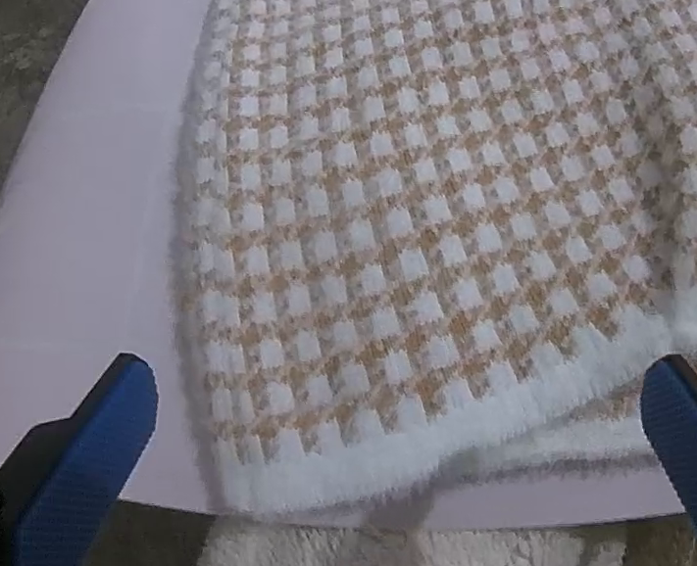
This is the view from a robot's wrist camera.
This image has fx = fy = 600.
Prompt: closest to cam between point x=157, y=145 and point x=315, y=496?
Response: Point x=315, y=496 is nearer.

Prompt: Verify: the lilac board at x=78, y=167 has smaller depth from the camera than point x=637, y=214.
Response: No

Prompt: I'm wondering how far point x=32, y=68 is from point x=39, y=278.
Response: Best guess: 882 mm.

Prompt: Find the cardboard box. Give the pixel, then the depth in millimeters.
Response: I can't see the cardboard box here.

